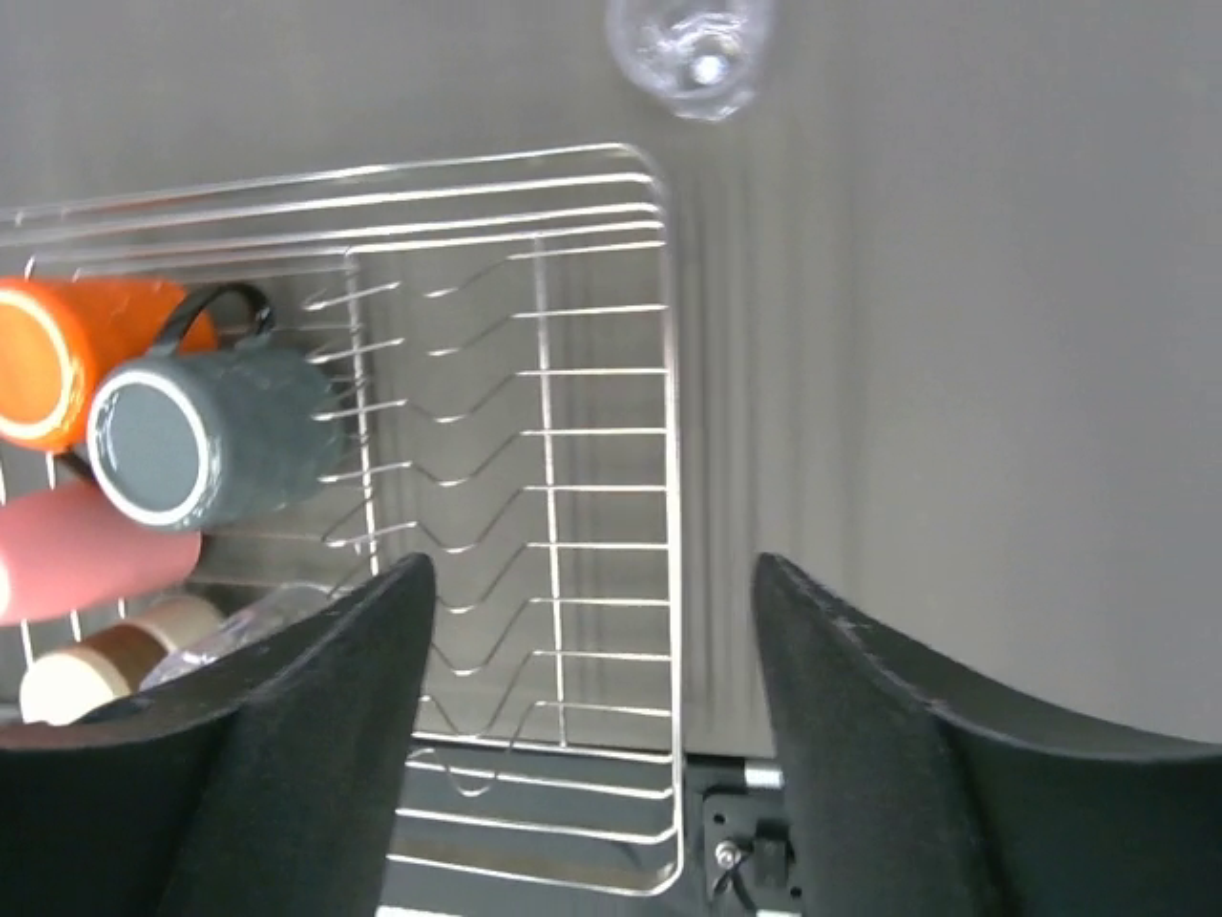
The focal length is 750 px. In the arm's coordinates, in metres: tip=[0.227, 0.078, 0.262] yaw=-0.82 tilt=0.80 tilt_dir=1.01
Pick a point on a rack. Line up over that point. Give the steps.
Rack: pixel (482, 300)
Spot straight below the gripper: (722, 452)
Gap right in the image ≈ -0.132 m
Gap up in the image ≈ 0.080 m
Image right, in the arm's axes = (cos(yaw), sin(yaw)) = (cos(-0.82), sin(-0.82)) = (0.682, -0.731)
Image up, in the arm's axes = (-sin(yaw), cos(yaw)) = (0.731, 0.682)
Move = gap right × image right + gap up × image up = -0.132 × (0.682, -0.731) + 0.080 × (0.731, 0.682) = (-0.032, 0.151) m
Goal = tip + move = (0.227, 0.078) + (-0.032, 0.151) = (0.195, 0.229) m
Distance to move = √((-0.032)² + 0.151²) = 0.154 m
Lined up to begin with (within 0.02 m)? 0.154 ≥ 0.02, so no
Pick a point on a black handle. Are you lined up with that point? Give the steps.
Black handle: pixel (197, 300)
Spot straight below the gripper: (722, 452)
Gap right in the image ≈ -0.245 m
Gap up in the image ≈ 0.074 m
Image right, in the arm's axes = (cos(yaw), sin(yaw)) = (cos(-0.82), sin(-0.82)) = (0.682, -0.731)
Image up, in the arm's axes = (-sin(yaw), cos(yaw)) = (0.731, 0.682)
Move = gap right × image right + gap up × image up = -0.245 × (0.682, -0.731) + 0.074 × (0.731, 0.682) = (-0.113, 0.230) m
Goal = tip + move = (0.227, 0.078) + (-0.113, 0.230) = (0.114, 0.308) m
Distance to move = √((-0.113)² + 0.230²) = 0.256 m
Lined up (within 0.02 m)? 0.256 ≥ 0.02, so no
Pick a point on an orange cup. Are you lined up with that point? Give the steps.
Orange cup: pixel (65, 329)
Spot straight below the gripper: (722, 452)
Gap right in the image ≈ -0.297 m
Gap up in the image ≈ 0.060 m
Image right, in the arm's axes = (cos(yaw), sin(yaw)) = (cos(-0.82), sin(-0.82)) = (0.682, -0.731)
Image up, in the arm's axes = (-sin(yaw), cos(yaw)) = (0.731, 0.682)
Move = gap right × image right + gap up × image up = -0.297 × (0.682, -0.731) + 0.060 × (0.731, 0.682) = (-0.159, 0.258) m
Goal = tip + move = (0.227, 0.078) + (-0.159, 0.258) = (0.068, 0.336) m
Distance to move = √((-0.159)² + 0.258²) = 0.303 m
Lined up (within 0.02 m)? 0.303 ≥ 0.02, so no
